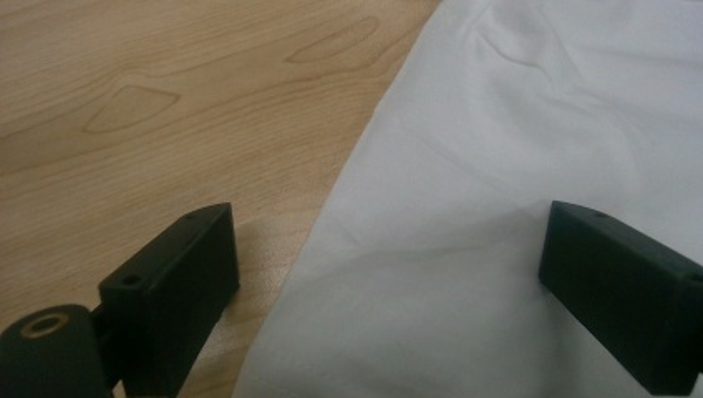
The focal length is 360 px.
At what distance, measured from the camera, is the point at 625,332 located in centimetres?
6.6

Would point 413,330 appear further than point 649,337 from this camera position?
Yes

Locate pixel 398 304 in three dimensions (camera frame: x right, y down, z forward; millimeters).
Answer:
(13, 28, 96)

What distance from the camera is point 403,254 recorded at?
3.99 inches

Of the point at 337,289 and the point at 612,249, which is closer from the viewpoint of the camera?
the point at 612,249

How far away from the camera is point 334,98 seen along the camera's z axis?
0.12m

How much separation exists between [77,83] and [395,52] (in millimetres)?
108

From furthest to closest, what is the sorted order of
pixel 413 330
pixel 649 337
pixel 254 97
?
pixel 254 97 > pixel 413 330 > pixel 649 337

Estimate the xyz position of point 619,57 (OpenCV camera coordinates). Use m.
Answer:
(0.094, -0.049, 0.124)

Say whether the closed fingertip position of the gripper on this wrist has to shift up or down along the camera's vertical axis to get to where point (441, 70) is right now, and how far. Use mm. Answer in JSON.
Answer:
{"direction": "up", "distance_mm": 50}

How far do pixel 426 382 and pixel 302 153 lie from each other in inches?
2.86

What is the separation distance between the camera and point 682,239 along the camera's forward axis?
10.3 centimetres

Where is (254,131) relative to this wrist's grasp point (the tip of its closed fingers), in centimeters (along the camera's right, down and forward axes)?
(-4.1, -2.8, 0.1)

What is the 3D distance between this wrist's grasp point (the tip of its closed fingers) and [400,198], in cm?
1.0

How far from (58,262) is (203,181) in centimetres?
4.5

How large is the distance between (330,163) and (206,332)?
58 millimetres

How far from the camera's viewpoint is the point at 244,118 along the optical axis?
0.378 ft

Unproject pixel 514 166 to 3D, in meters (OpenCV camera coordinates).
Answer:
(0.051, -0.010, 0.110)

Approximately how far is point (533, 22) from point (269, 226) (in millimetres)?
118

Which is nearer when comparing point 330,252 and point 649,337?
point 649,337

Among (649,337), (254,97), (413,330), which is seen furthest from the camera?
(254,97)

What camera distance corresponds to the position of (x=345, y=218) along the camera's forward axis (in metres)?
0.10

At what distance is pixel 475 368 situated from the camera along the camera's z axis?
92 millimetres

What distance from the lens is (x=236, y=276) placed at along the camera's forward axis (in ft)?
0.32

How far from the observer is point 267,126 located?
0.11 metres

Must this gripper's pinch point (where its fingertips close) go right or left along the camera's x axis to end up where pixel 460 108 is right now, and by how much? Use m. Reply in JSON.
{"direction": "right", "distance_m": 0.025}

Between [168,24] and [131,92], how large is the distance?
3.0 centimetres
